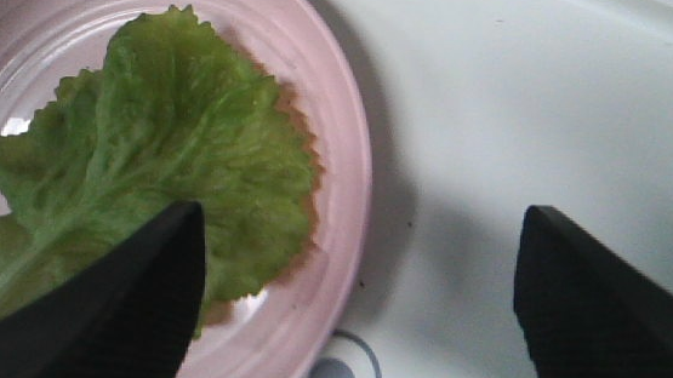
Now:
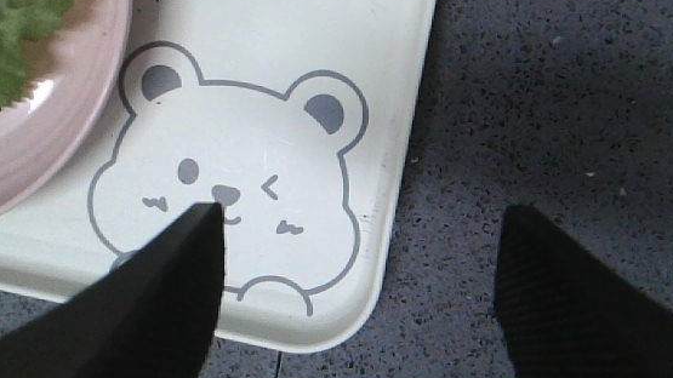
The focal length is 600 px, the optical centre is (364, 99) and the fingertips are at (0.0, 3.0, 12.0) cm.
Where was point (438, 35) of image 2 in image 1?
out of view
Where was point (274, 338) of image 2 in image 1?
out of view
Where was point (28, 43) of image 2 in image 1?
[218, 304]
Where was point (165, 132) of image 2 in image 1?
out of view
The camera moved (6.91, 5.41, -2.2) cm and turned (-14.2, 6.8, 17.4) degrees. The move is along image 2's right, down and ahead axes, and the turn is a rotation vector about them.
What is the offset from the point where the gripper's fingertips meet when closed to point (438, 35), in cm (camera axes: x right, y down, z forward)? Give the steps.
Same point in image 1: out of view, so can't triangulate
Depth: about 23.8 cm
Right of the camera = (x - centre x) * depth / focal length = (438 - 364) * 23.8 / 600 = 2.9 cm
Down from the camera = (y - centre y) * depth / focal length = (35 - 99) * 23.8 / 600 = -2.5 cm
Offset = (right, down, depth) - fingertips = (2.9, -2.5, 23.8) - (0.0, 3.0, 12.0) = (2.9, -5.5, 11.8) cm
If I closed now, would that point be between the fingertips? no
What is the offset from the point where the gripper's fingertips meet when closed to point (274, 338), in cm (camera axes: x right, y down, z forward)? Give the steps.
Same point in image 1: out of view, so can't triangulate
Depth: about 24.3 cm
Right of the camera = (x - centre x) * depth / focal length = (274 - 364) * 24.3 / 600 = -3.6 cm
Down from the camera = (y - centre y) * depth / focal length = (338 - 99) * 24.3 / 600 = 9.7 cm
Offset = (right, down, depth) - fingertips = (-3.6, 9.7, 24.3) - (0.0, 3.0, 12.0) = (-3.6, 6.7, 12.3) cm
If I closed now, would that point be between the fingertips? no
